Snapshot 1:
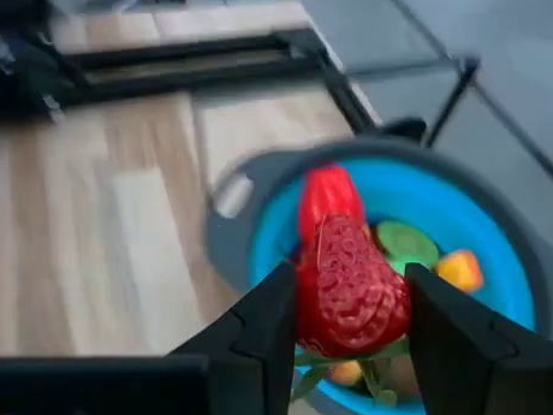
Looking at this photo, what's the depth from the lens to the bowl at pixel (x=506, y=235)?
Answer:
0.257 m
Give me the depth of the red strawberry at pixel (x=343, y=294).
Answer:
0.085 m
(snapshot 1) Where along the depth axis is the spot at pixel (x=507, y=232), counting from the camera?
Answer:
0.256 m
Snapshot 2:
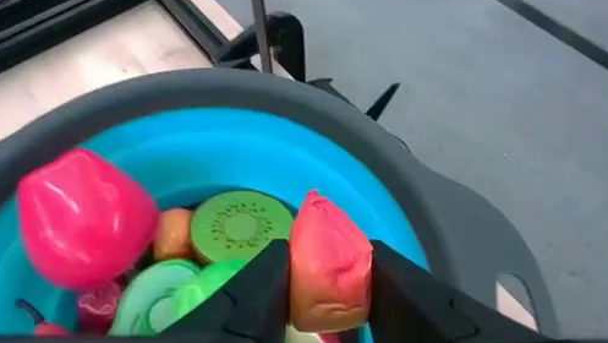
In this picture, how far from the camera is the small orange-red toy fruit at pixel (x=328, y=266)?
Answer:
0.091 m
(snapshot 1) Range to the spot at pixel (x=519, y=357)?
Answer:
0.055 m
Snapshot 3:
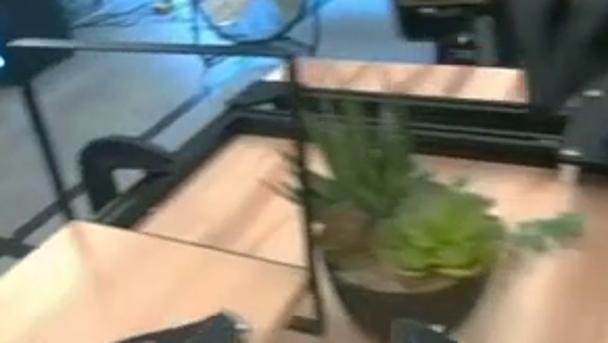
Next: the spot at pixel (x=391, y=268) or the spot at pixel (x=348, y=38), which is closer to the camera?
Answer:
the spot at pixel (x=391, y=268)
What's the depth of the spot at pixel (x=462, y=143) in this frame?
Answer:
0.577 m
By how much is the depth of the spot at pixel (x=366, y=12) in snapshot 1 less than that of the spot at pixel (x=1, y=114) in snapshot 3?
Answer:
0.828 m
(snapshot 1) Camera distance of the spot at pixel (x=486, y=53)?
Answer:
2.161 m
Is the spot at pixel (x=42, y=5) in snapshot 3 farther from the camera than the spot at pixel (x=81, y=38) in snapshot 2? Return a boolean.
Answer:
true
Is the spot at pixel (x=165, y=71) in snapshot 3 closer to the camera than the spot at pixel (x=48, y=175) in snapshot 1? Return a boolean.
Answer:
false
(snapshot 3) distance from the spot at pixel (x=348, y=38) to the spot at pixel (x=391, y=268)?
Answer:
2.820 m
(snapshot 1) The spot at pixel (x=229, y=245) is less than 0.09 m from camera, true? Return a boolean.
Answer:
false
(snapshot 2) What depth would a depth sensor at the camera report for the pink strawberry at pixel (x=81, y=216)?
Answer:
0.154 m
